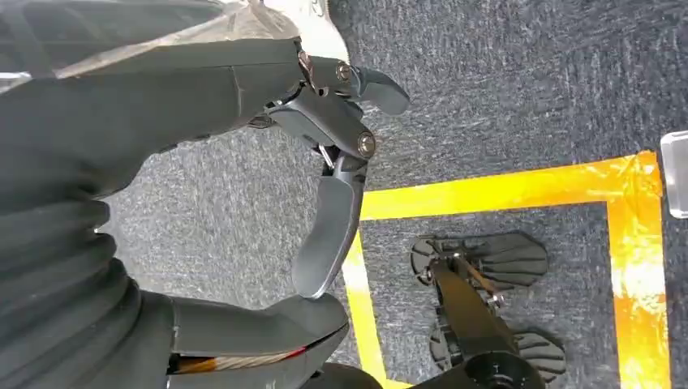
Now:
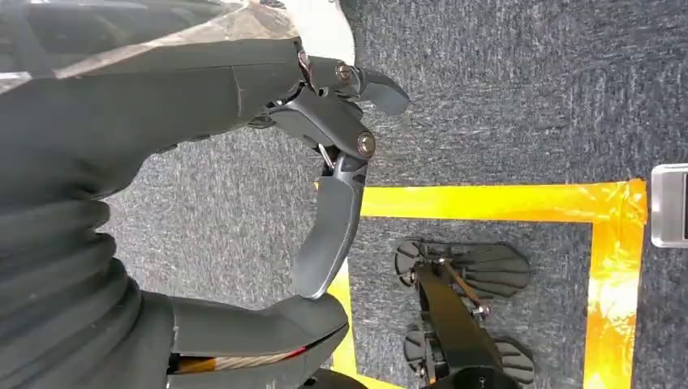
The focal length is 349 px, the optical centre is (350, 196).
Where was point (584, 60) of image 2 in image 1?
[575, 39]
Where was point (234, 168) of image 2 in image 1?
[247, 187]
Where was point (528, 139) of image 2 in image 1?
[529, 124]
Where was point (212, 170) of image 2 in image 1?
[227, 191]
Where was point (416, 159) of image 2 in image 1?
[420, 157]
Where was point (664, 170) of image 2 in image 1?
[674, 138]
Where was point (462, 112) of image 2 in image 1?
[460, 105]
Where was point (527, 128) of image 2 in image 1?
[527, 113]
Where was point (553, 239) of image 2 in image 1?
[568, 222]
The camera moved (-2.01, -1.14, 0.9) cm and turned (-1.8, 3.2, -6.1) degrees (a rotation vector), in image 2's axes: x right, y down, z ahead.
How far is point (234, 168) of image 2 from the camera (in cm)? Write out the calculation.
Match in image 1: (247, 187)
Lens distortion: small
Corrected for the turn = (247, 187) rotated by (1.8, -3.2, 6.1) degrees = (227, 164)
Parallax in x = 227 - 234 = -7 px, too small to triangulate
Depth by eye ≈ 88.8 cm
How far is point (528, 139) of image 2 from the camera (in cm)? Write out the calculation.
Match in image 1: (529, 124)
Lens distortion: small
Corrected for the turn = (529, 124) rotated by (1.8, -3.2, 6.1) degrees = (513, 133)
Parallax in x = 513 - 528 = -15 px
Pixels from centre = 513 - 350 = 163 px
Depth = (focal length × move right - pixels from centre × move ahead) / parallax = (349 × (-2.01) - 163 × 0.9) / (-15) = (-701.49 - 146.7) / (-15) = -848.19 / (-15) = 56.5 cm
